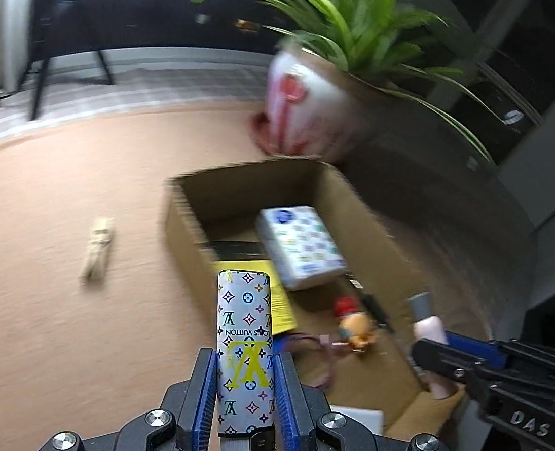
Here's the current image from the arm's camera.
Tell me whether point <441, 205> is closer to the camera than point <80, 255>.

no

Which is nearer to the camera, would you say: point <408, 179> or point <433, 58>?

point <408, 179>

For the log: distance between point <441, 205> and point <213, 182>?

0.518 meters

